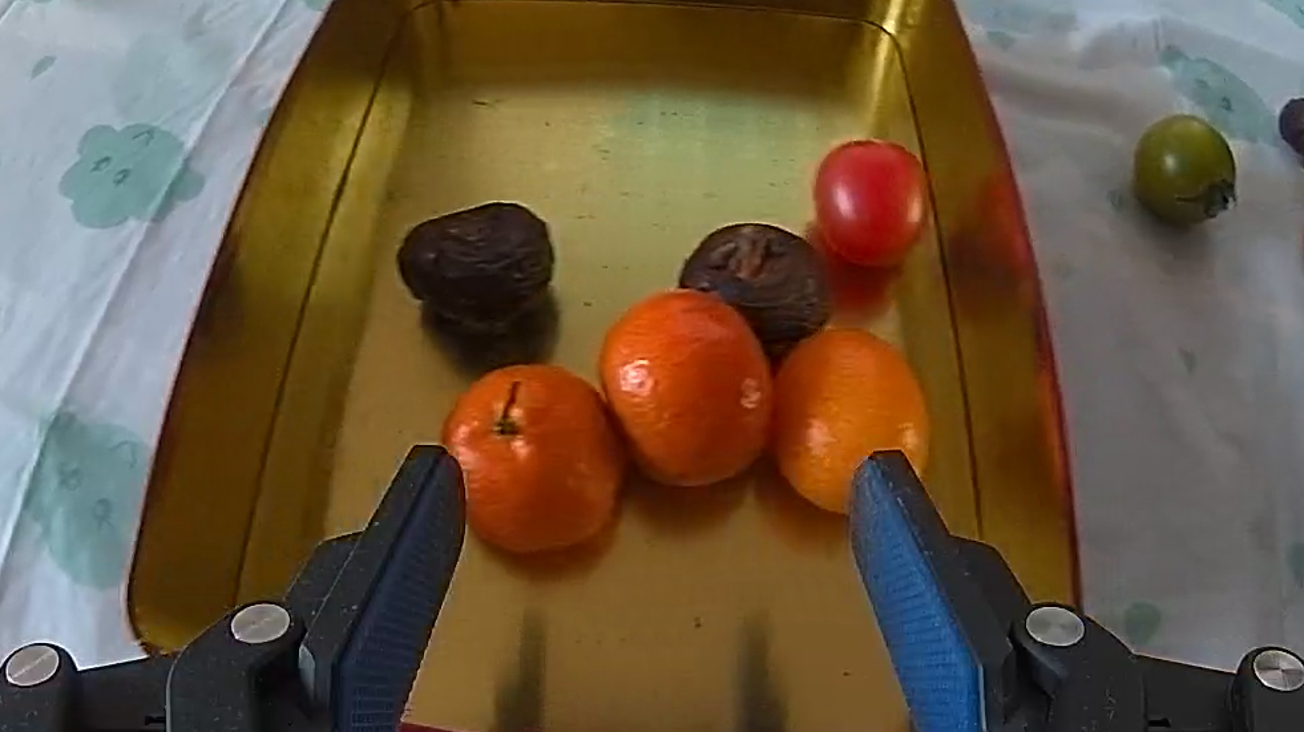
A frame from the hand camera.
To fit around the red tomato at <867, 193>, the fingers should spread 1.2 inches.
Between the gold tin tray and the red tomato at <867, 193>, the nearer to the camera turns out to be the red tomato.
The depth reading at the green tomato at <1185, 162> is 8.5 inches.
